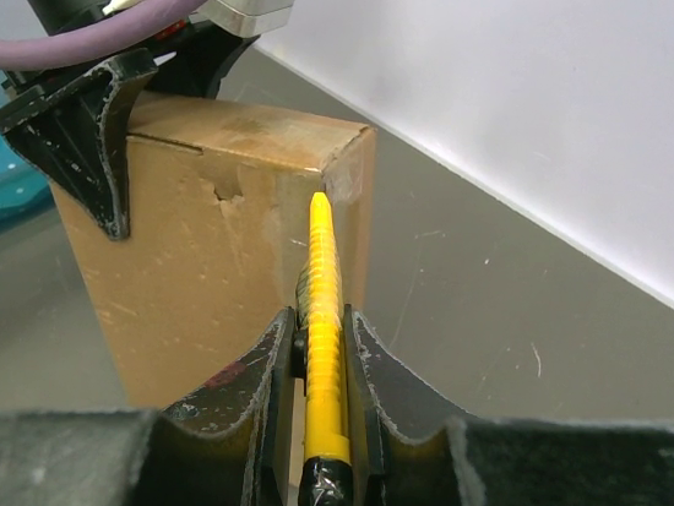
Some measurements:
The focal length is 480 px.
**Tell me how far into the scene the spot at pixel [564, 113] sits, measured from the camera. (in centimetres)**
60.4 centimetres

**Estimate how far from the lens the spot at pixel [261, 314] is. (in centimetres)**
26.7 centimetres

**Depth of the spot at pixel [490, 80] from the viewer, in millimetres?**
644 millimetres

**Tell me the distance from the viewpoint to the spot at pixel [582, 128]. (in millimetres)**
598 millimetres

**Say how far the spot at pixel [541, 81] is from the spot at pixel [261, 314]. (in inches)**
20.3 inches

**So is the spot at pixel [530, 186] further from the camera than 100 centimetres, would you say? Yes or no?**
no

